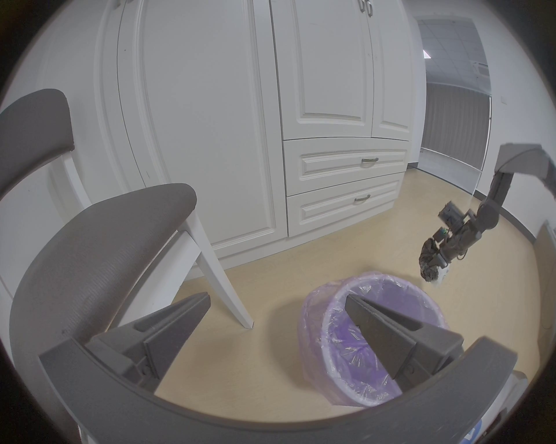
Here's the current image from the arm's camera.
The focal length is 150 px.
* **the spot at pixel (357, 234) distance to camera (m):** 0.702
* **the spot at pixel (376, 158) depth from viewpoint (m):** 0.555
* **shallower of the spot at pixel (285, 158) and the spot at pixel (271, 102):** spot at pixel (271, 102)
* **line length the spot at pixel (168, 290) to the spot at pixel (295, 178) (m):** 0.448
